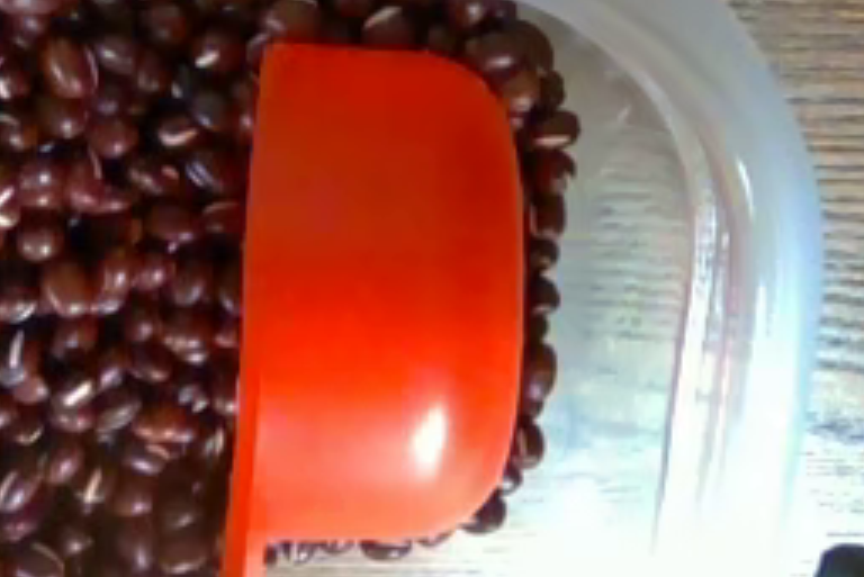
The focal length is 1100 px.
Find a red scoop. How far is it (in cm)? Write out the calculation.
Position in the image: (376, 291)
Endpoints: (235, 417), (510, 444)
Size in pixels = sqrt((510 - 235)^2 + (444 - 417)^2) = 276 px
True size ≈ 2.9 cm
Distance from the camera = focal length * true size / size in pixels = 1100 * 2.9 / 276 = 11.6 cm
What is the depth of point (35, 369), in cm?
13.2
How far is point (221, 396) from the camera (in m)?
0.143
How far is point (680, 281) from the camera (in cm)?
18.7
